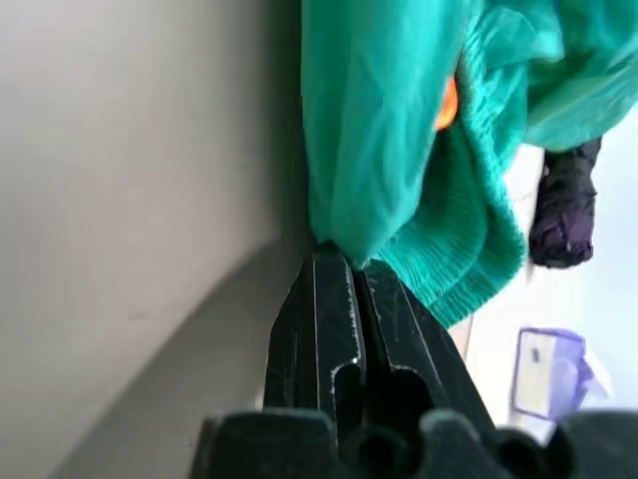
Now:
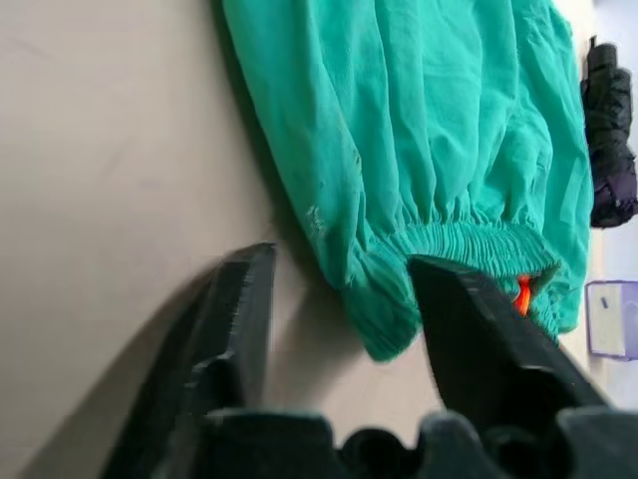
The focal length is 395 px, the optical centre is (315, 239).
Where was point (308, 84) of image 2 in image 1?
moved
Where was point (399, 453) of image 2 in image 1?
on the gripper
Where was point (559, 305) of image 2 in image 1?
hidden
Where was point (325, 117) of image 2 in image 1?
moved
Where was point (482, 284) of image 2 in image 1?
on the gripper
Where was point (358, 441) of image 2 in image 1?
on the gripper
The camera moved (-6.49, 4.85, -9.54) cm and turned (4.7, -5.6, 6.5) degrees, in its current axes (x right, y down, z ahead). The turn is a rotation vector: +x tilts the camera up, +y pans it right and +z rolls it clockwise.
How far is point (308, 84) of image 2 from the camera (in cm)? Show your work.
Match in image 1: it moved, so can't triangulate
Estimated depth ~ 9.1 cm
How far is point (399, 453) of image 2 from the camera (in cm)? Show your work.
Match in image 1: it moves with the camera, so can't triangulate
Estimated depth ~ 6.1 cm
